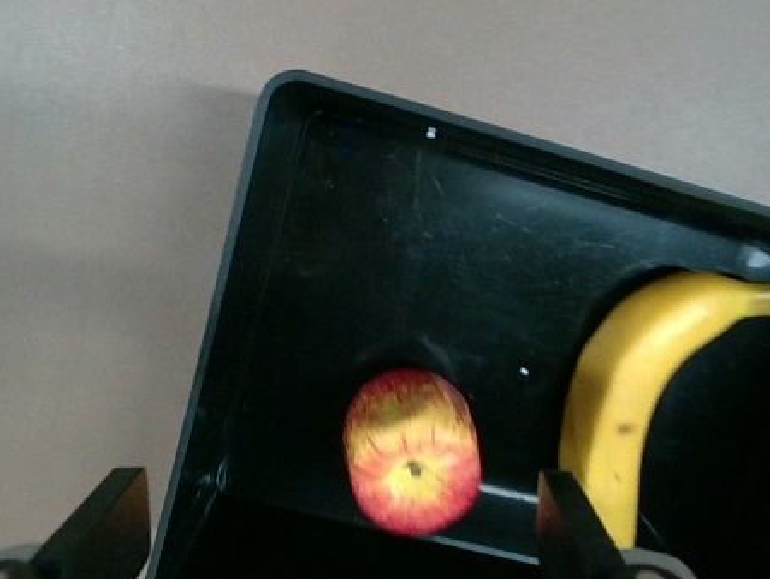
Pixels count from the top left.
Query: Which way must you shift to be aligned with the banana @ column 632, row 386: left or right? Tell me briefly.
Result: Right for the banana @ column 632, row 386.
Query: What's the horizontal offset of the apple @ column 413, row 451 from the tool tip in this view (metres)? Tell me briefly.
Result: Approximately 0.023 m to the right.
Query: How far ahead of the fingertips, in the direction they point, is the apple @ column 413, row 451 (metres)? Tell me briefly.
Result: 0.139 m from the fingertips.
